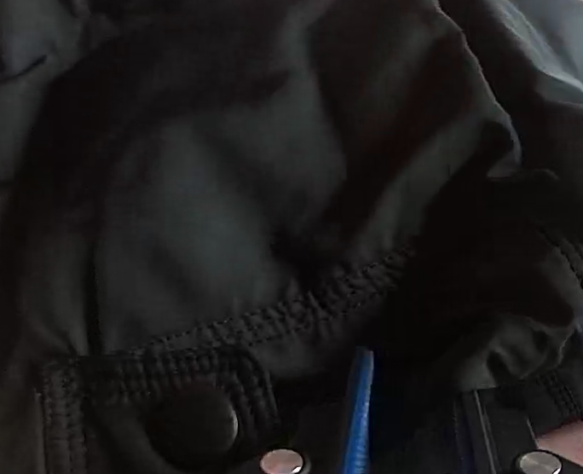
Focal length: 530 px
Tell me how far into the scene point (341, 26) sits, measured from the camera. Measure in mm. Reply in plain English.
The depth of point (341, 26) is 159 millimetres.
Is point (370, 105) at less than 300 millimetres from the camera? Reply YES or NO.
YES
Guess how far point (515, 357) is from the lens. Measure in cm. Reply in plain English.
The range from the camera to point (515, 357) is 11.8 centimetres.
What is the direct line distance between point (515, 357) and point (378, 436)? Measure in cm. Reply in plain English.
The direct distance between point (515, 357) and point (378, 436) works out to 4.1 centimetres.
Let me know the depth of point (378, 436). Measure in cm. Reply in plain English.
The distance from the camera to point (378, 436) is 12.8 centimetres.
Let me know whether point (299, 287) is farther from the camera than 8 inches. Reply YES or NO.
NO
